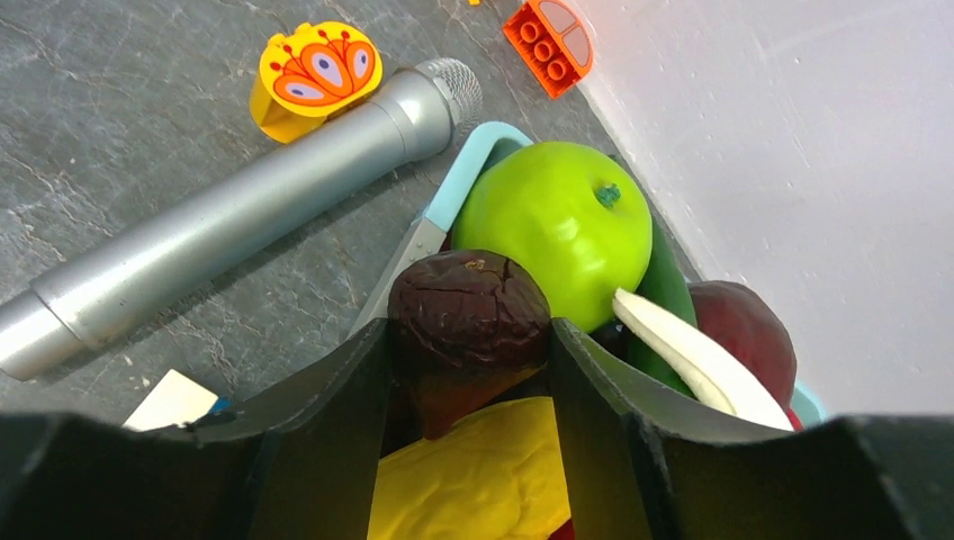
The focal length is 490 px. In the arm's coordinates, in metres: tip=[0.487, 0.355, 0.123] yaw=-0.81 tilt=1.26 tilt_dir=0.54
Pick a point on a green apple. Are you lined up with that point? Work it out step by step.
Green apple: at (555, 213)
Where the gripper would land if it went straight down: (469, 326)
Gap right in the picture ≈ 0.029 m
Gap up in the picture ≈ 0.040 m
Picture right, in the arm's axes = (cos(yaw), sin(yaw)) = (cos(-0.81), sin(-0.81)) = (0.689, -0.724)
Picture up, in the arm's axes = (-sin(yaw), cos(yaw)) = (0.724, 0.689)
Move = gap right * picture right + gap up * picture up = 0.029 * (0.689, -0.724) + 0.040 * (0.724, 0.689) = (0.049, 0.007) m
Goal = tip + move = (0.487, 0.355) + (0.049, 0.007) = (0.536, 0.362) m
Distance to move = sqrt(0.049^2 + 0.007^2) = 0.049 m
Lined up (within 0.02 m)? 0.049 >= 0.02, so no
